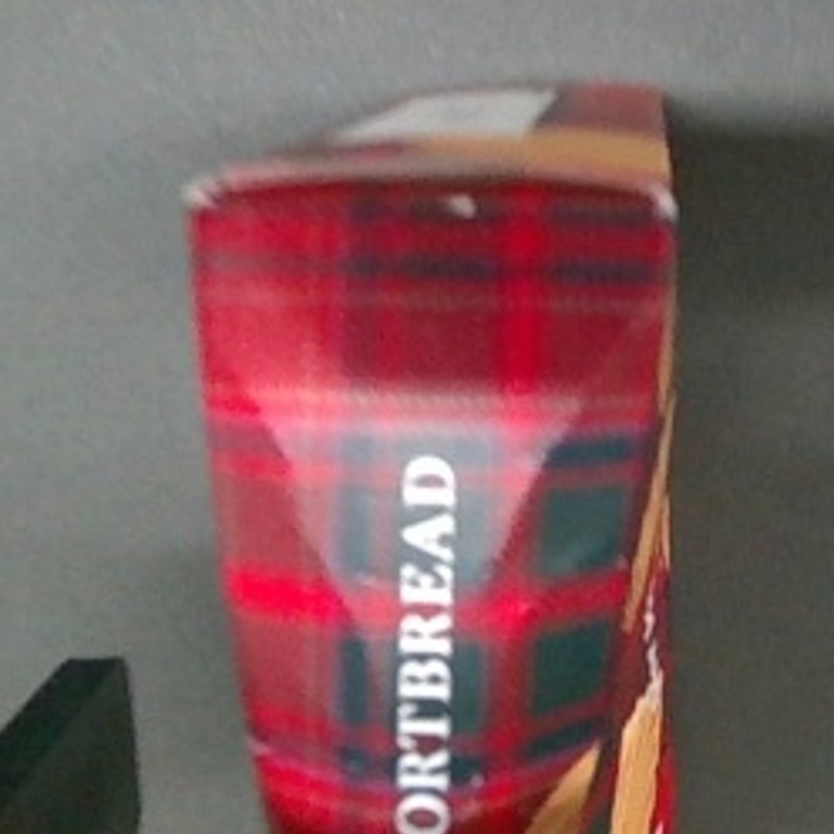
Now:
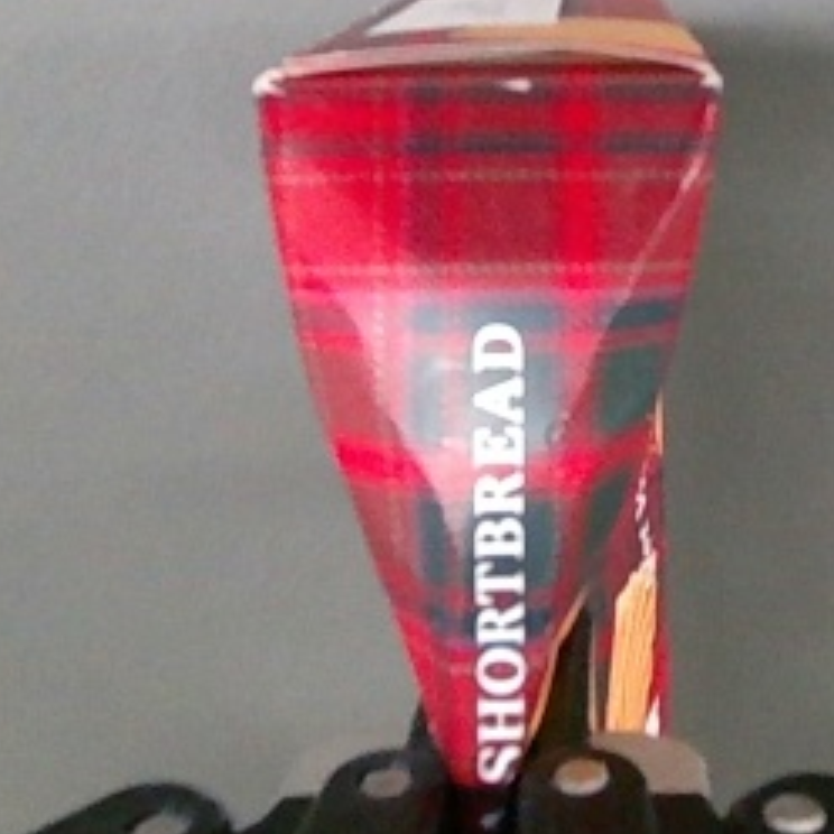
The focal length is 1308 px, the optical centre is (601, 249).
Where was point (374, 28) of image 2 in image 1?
moved
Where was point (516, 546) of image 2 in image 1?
moved
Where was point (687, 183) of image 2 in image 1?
moved
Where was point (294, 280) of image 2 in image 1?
moved
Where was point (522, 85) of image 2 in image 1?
moved
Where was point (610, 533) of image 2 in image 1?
moved
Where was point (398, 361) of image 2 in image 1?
moved
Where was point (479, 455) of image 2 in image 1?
moved
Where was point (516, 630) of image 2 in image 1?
moved
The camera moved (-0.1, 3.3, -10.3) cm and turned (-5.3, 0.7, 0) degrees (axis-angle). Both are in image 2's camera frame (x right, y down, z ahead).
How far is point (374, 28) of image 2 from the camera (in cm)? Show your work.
Match in image 1: it moved, so can't triangulate
Depth by eye ~ 12.6 cm
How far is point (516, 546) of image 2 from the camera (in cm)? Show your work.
Match in image 1: it moved, so can't triangulate
Depth by eye ~ 11.7 cm
